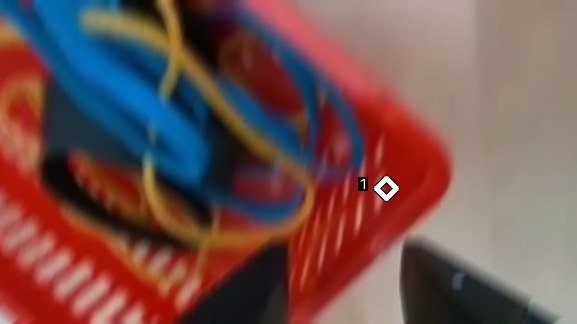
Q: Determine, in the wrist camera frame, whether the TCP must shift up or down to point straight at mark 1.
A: up
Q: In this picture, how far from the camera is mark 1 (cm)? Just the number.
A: 11
